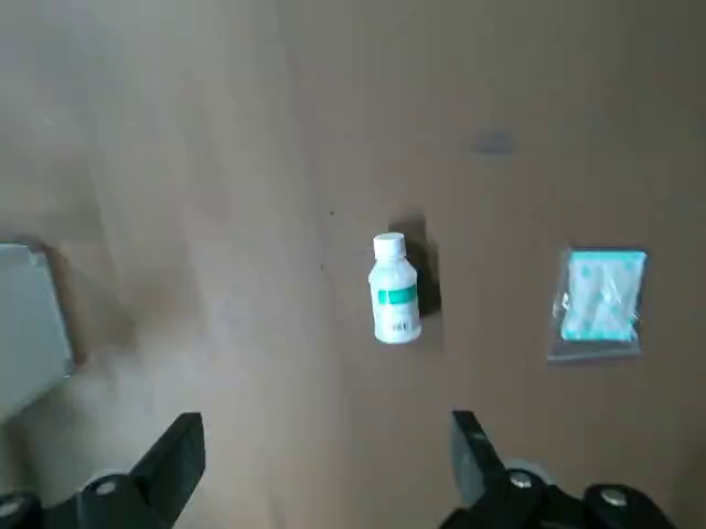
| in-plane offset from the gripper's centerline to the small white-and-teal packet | 247 millimeters right / 6 millimeters up |
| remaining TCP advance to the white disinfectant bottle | 237 millimeters |
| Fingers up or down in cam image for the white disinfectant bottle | up |
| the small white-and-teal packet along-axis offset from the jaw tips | 255 millimeters |
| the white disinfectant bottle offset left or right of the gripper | 43 millimeters right |
